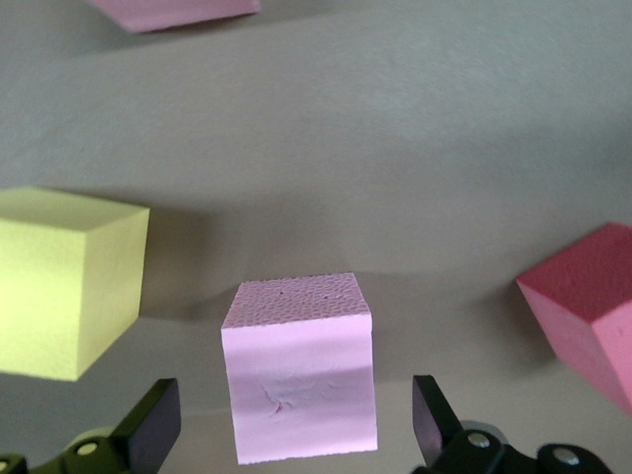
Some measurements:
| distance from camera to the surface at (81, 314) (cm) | 14.8 |
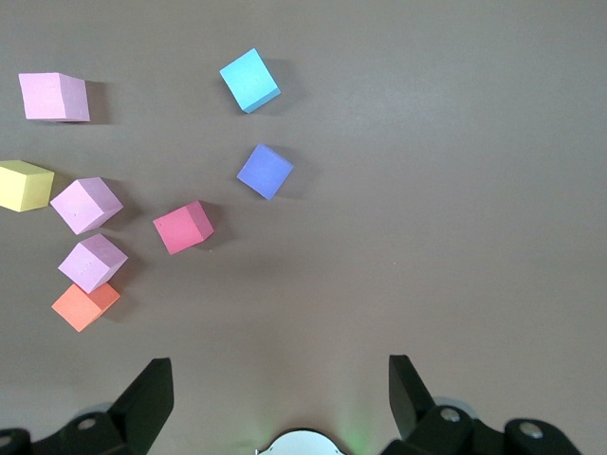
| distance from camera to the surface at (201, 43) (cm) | 55.2 |
